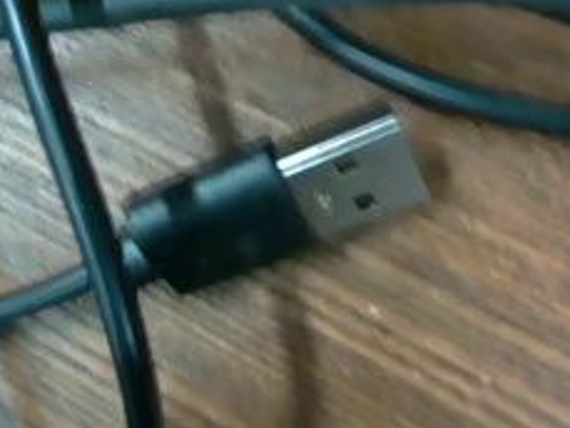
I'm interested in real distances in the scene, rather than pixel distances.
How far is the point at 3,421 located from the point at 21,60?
0.051 meters

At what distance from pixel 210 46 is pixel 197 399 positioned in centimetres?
4.2

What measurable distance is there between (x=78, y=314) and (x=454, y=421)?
4.5cm

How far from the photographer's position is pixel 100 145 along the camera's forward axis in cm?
9.7

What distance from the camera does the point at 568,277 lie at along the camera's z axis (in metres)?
0.091

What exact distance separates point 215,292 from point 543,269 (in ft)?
0.117

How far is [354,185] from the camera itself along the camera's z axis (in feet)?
0.282

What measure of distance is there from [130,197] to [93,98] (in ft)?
0.043

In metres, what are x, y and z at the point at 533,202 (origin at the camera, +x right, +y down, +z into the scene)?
(0.026, -0.001, 0.091)

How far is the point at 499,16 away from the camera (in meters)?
0.089

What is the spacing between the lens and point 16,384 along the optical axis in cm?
10.2

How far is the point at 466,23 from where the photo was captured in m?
0.089

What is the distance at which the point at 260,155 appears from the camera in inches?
3.30

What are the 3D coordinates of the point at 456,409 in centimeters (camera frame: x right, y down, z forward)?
(1.8, 2.1, 9.4)

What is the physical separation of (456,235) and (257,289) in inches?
0.90

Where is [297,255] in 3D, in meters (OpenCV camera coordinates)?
(0.001, 0.005, 0.095)

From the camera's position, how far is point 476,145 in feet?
0.298

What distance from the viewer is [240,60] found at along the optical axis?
9.3cm
